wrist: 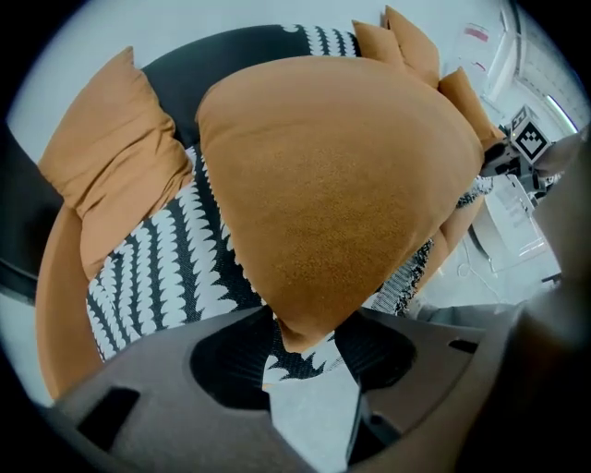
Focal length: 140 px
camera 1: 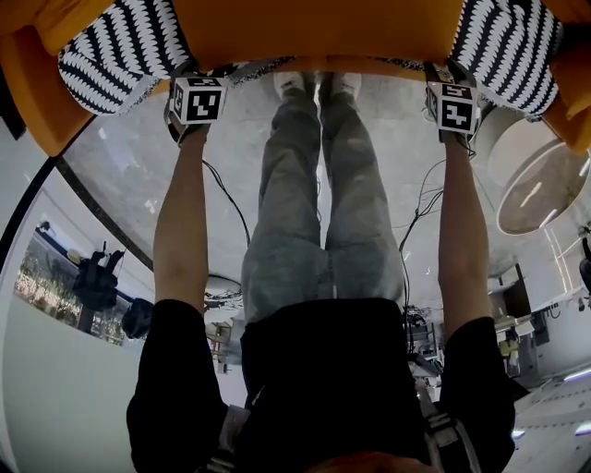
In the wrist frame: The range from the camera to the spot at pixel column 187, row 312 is 0.120m.
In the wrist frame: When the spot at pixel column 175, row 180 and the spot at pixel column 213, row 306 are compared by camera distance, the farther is the spot at pixel column 175, row 180.
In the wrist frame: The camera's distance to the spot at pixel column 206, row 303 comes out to 0.122m.
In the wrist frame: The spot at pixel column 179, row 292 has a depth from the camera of 0.130m.
